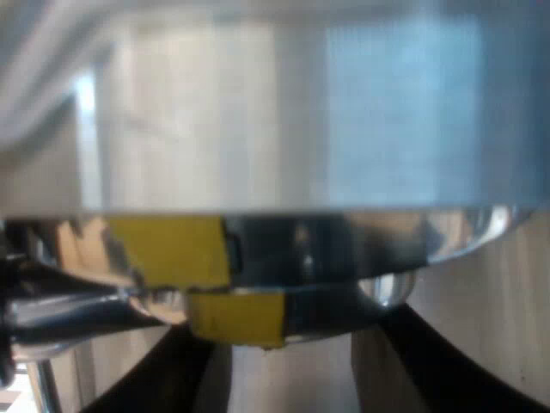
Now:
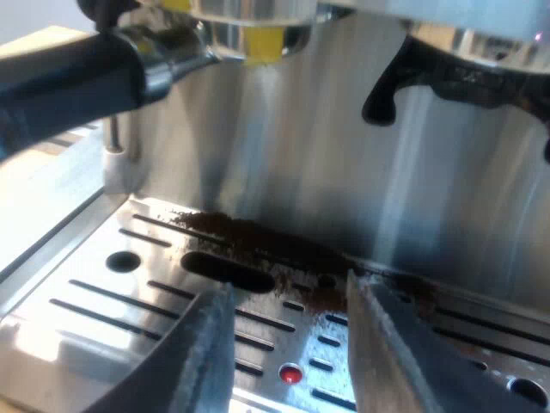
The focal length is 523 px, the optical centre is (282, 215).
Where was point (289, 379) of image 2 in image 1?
out of view
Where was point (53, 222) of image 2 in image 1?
out of view
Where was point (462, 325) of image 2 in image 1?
out of view
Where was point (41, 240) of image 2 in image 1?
out of view
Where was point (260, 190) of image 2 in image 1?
out of view
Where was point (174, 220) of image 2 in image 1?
out of view
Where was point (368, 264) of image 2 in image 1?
out of view
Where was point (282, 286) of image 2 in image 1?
out of view
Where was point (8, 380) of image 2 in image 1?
out of view
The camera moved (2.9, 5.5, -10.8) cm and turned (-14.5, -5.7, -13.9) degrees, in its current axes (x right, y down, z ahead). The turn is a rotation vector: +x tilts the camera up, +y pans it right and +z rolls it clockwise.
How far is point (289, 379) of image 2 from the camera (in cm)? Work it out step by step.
Same point in image 1: out of view, so can't triangulate
Depth ≈ 24.7 cm
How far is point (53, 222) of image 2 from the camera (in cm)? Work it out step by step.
Same point in image 1: out of view, so can't triangulate
Depth ≈ 32.9 cm
